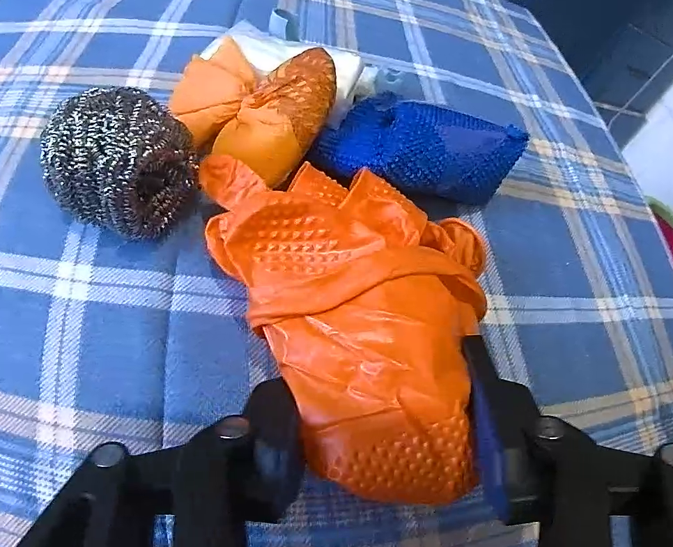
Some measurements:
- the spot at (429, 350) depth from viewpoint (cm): 9.4
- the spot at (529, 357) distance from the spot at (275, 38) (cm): 17.1
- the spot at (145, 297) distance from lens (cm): 12.9
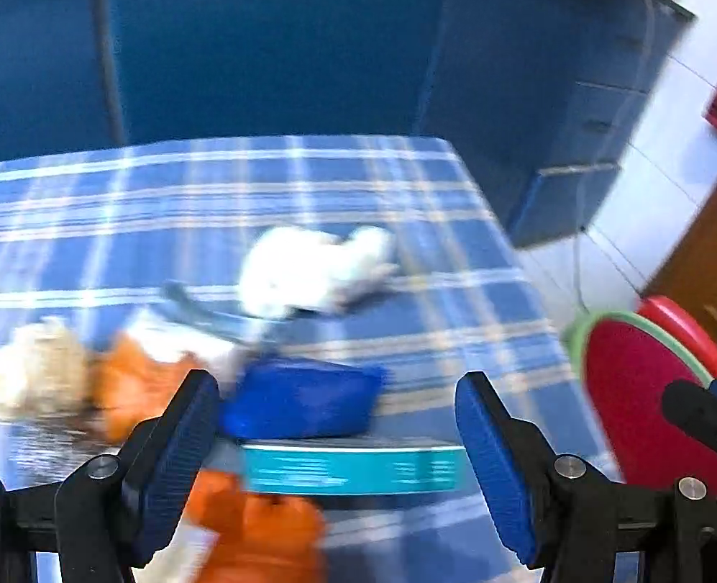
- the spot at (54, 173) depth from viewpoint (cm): 31.8
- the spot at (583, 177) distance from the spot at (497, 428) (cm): 116.9
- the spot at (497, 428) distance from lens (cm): 9.0
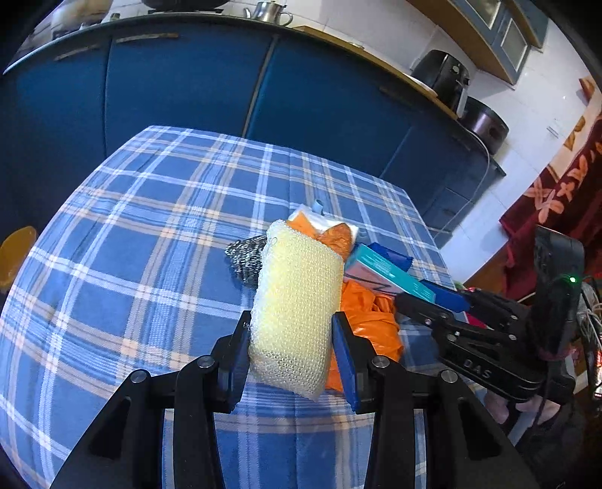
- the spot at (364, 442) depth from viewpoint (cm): 13.0
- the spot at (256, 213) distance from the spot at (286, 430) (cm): 21.2
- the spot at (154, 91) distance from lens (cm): 34.6
